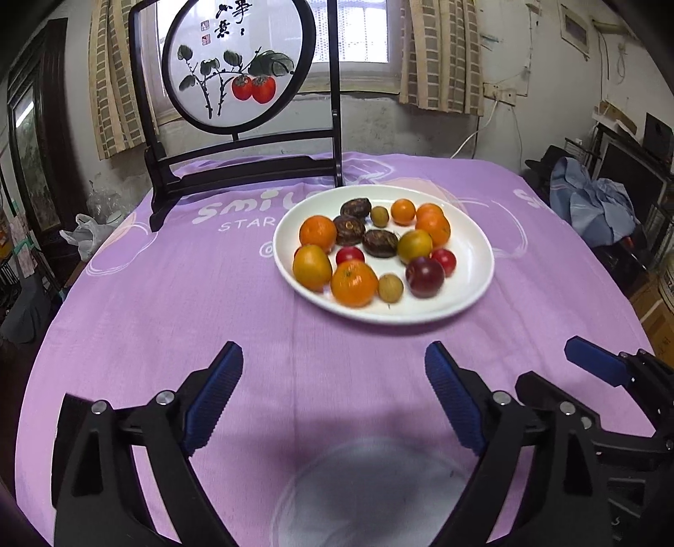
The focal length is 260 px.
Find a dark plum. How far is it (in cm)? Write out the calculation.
Pixel: (426, 277)
Opposite edges: (425, 256), (425, 298)
Apparent size = 298 − 256 = 42 px
Actual size ≈ 4.0 cm
Distance from the camera = focal length × actual size / apparent size = 260 × 4.0 / 42 = 24.8 cm
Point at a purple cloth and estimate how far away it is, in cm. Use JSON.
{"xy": [177, 303], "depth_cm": 25.8}
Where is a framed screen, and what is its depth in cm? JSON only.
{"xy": [240, 67], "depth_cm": 27.9}
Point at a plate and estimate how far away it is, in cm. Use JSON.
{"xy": [476, 290], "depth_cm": 21.9}
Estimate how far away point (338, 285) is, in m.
0.230
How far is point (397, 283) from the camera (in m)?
0.237
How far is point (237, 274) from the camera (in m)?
0.290
